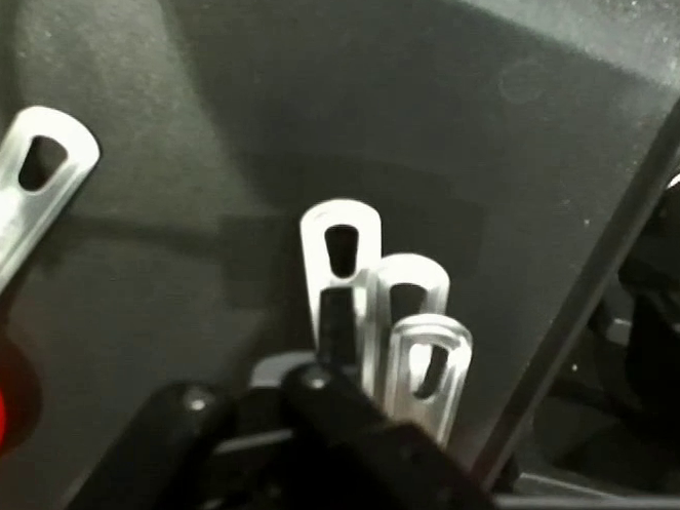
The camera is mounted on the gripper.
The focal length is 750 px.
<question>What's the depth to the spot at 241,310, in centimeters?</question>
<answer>21.3 cm</answer>
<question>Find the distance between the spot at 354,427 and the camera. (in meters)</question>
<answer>0.109 m</answer>
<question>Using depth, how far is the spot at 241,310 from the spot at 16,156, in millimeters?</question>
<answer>70 mm</answer>
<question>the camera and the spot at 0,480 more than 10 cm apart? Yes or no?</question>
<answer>Yes</answer>
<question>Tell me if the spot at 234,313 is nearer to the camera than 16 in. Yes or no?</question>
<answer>Yes</answer>
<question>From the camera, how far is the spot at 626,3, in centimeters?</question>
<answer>18.2 cm</answer>
